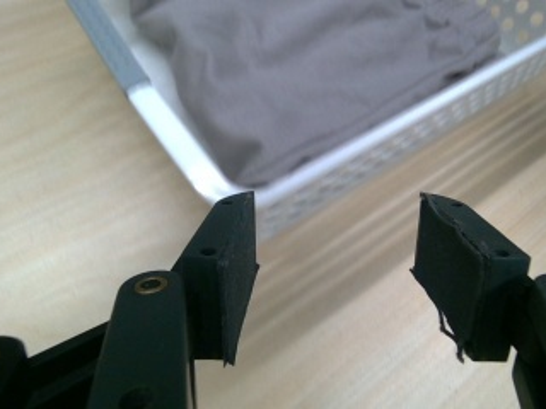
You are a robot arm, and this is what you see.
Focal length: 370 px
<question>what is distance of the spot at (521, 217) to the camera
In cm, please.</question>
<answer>22.8</answer>
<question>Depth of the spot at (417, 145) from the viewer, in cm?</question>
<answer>22.6</answer>
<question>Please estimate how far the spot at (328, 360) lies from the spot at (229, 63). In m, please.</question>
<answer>0.176</answer>
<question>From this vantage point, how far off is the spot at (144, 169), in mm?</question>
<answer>221</answer>
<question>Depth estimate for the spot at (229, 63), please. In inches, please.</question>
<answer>8.8</answer>
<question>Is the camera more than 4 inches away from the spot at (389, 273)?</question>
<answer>yes</answer>
